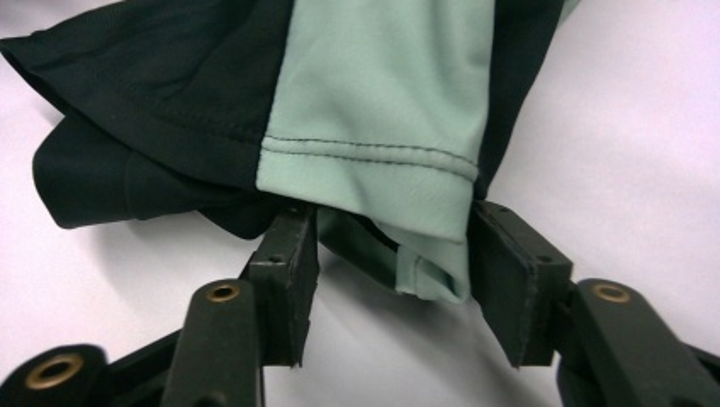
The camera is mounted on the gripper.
1. Kindly provide the distance between the point at [238, 112] and the green hem at pixel [369, 185]. A rough figure will do. Reply in plain English.
Approximately 4cm.
2. Kindly provide the distance between the point at [106, 207] and the point at [141, 199]. A rough figure will do. Reply in plain English.
Approximately 1cm.
3. Kindly provide the distance between the point at [479, 206] and the point at [330, 216]. A rough figure will do. Reply in plain English.
Approximately 4cm.
4. Kindly provide the distance between the point at [641, 85] and the point at [641, 24]. A rough figure will do. Reply in plain English.
Approximately 4cm.
5. From the camera, how far is the point at [141, 199]? A rough figure will do. Reply in plain English.
The camera is 9cm from the point at [141, 199].
